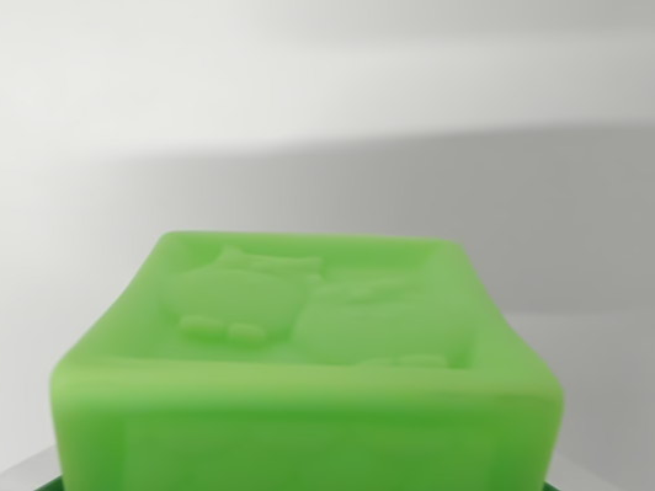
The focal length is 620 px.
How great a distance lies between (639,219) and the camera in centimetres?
19.8

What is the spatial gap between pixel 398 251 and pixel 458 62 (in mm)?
99

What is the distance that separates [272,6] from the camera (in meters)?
0.178

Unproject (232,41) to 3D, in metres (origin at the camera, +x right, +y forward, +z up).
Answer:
(-0.028, 0.181, 0.059)

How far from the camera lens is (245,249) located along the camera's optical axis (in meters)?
0.102

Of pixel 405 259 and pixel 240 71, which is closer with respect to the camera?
pixel 405 259

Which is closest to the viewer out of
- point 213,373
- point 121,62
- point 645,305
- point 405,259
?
point 213,373

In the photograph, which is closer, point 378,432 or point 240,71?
point 378,432

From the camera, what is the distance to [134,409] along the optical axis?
7.1 centimetres

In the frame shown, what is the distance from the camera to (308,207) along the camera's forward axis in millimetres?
195

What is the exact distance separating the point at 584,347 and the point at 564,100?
0.269ft

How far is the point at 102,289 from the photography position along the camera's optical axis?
20.2 centimetres

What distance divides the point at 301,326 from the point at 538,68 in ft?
0.445

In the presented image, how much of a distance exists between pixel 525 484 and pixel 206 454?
39mm

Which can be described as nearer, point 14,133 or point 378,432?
point 378,432

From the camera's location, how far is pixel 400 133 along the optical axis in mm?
189

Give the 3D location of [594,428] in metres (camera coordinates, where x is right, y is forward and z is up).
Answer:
(0.093, 0.220, -0.064)

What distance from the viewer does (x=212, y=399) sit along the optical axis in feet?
0.234

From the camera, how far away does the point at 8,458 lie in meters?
0.219

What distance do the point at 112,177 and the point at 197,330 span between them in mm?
125

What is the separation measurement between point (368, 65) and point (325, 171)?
0.110 ft

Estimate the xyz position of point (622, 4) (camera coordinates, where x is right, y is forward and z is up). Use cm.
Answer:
(8.4, 18.0, 6.9)

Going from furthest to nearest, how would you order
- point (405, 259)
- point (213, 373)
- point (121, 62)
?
point (121, 62) > point (405, 259) > point (213, 373)
